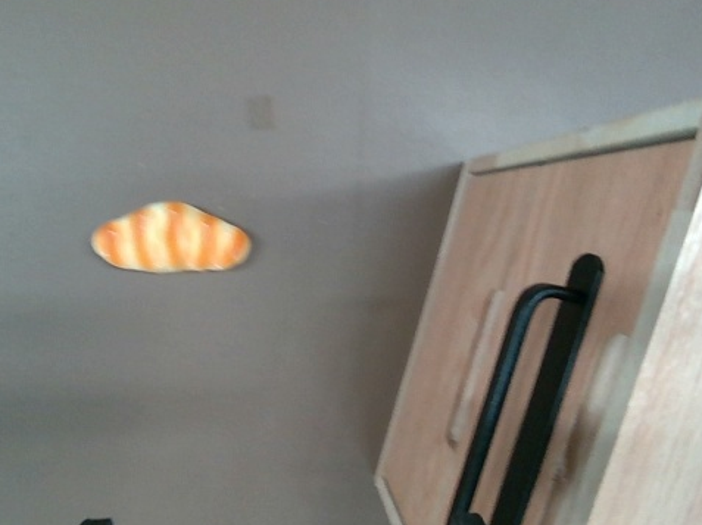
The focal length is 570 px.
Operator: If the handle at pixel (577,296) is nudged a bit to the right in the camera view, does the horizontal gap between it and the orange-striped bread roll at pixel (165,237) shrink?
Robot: no
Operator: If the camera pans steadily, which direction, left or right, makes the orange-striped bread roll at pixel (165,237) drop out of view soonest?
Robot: right
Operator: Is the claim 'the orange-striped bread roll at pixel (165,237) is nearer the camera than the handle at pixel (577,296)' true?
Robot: no
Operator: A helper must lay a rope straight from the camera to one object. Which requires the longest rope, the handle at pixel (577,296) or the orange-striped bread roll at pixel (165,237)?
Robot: the orange-striped bread roll
